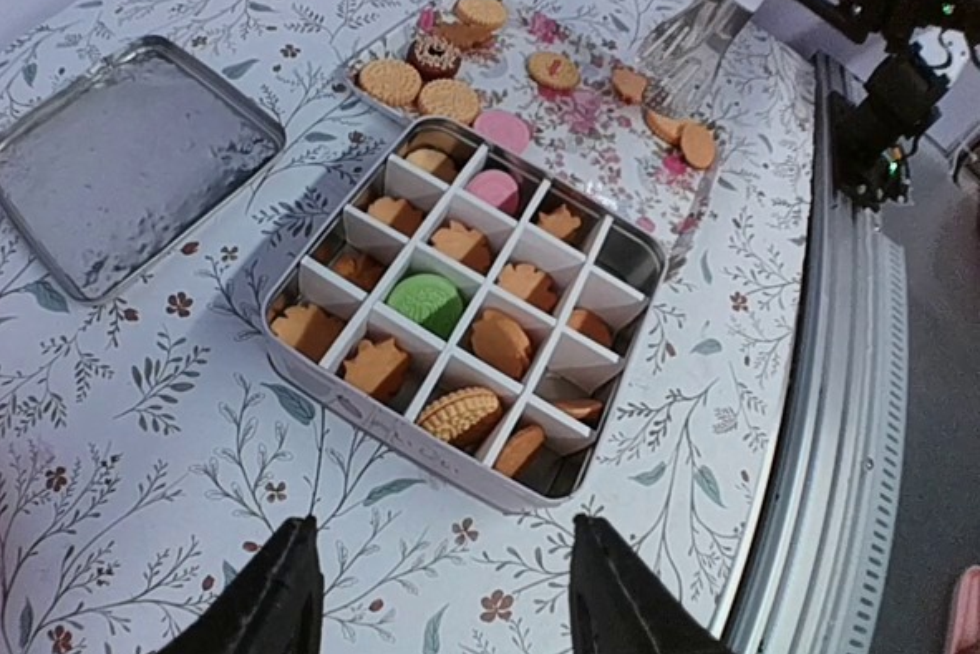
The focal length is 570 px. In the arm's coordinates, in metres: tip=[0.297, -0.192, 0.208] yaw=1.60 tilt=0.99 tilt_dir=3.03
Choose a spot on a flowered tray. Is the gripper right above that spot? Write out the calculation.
Flowered tray: pixel (591, 141)
Going straight down, the gripper lands at: (366, 554)
Error right in the picture ≈ 0.161 m
Error up in the picture ≈ 0.304 m
Picture right, in the arm's axes = (cos(yaw), sin(yaw)) = (cos(1.60), sin(1.60)) = (-0.029, 1.000)
Picture up, in the arm's axes = (-sin(yaw), cos(yaw)) = (-1.000, -0.029)
Move = error right · picture right + error up · picture up = 0.161 · (-0.029, 1.000) + 0.304 · (-1.000, -0.029) = (-0.309, 0.152) m
Goal = tip + move = (0.297, -0.192) + (-0.309, 0.152) = (-0.012, -0.040) m
Distance to move = √((-0.309)² + 0.152²) = 0.344 m
Lined up (within 0.02 m)? 0.344 ≥ 0.02, so no
